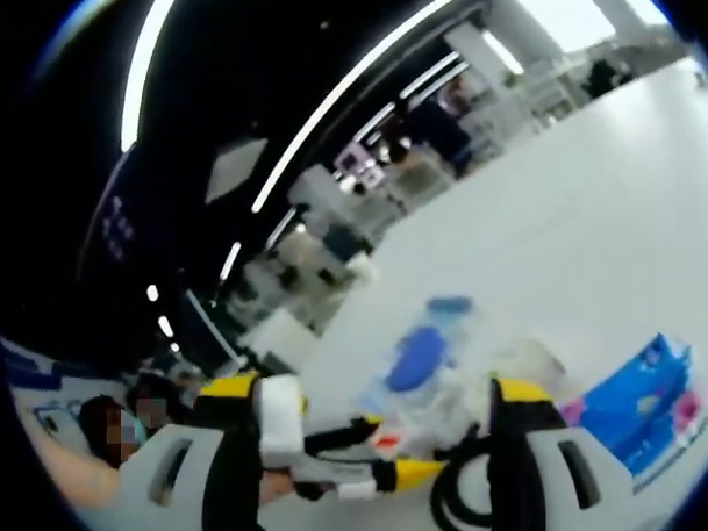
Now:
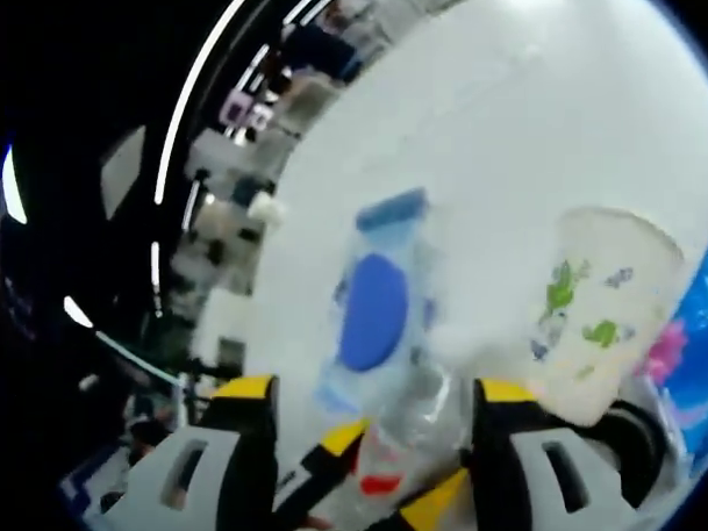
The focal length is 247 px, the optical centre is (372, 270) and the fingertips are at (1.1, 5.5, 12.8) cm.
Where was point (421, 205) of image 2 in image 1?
[469, 306]
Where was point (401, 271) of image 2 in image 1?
[444, 341]
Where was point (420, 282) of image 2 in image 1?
[451, 350]
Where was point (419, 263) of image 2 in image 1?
[456, 340]
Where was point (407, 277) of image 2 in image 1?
[446, 346]
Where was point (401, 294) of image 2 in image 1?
[439, 354]
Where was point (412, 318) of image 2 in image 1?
[440, 369]
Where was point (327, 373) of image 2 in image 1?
[372, 389]
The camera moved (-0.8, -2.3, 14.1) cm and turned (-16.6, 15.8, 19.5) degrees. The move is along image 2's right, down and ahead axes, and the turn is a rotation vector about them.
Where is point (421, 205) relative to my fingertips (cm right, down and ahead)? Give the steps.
In image 1: (469, 306)
Lens distortion: too large to triangulate
Depth by eye: about 19.8 cm
Right of the camera: about 4.1 cm
Down from the camera: about -5.5 cm
From the fingertips = (right, down, depth) - fingertips = (4.1, -5.5, 19.8) - (1.1, 5.5, 12.8) = (3.0, -11.0, 7.0) cm
Between the fingers? no
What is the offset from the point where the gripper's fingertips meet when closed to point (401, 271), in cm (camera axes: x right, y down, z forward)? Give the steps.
In image 1: (444, 341)
Lens distortion: too large to triangulate
Depth by eye: about 20.4 cm
Right of the camera = (x - centre x) * depth / focal length = (401 - 372) * 20.4 / 247 = 2.4 cm
Down from the camera = (y - centre y) * depth / focal length = (271 - 270) * 20.4 / 247 = 0.1 cm
From the fingertips = (right, down, depth) - fingertips = (2.4, 0.1, 20.4) - (1.1, 5.5, 12.8) = (1.3, -5.4, 7.6) cm
Between the fingers? no
